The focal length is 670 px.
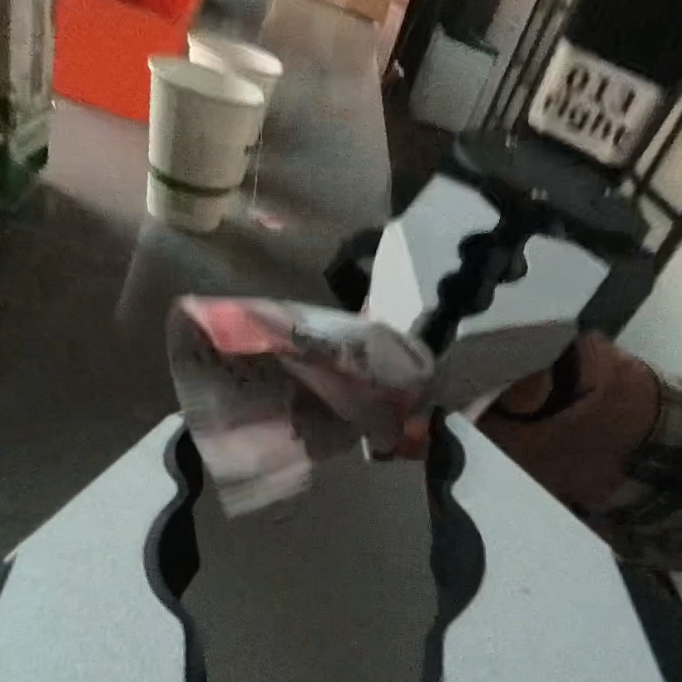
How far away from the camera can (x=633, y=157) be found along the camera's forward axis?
0.862ft

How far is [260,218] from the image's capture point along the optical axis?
2.241 ft

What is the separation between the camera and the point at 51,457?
1.048ft

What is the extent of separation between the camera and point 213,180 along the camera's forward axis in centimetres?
57.9

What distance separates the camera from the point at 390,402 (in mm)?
132

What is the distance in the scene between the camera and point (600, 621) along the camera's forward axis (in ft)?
0.255

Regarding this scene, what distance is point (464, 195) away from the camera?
0.740 ft

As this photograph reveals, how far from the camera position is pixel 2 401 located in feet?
1.121
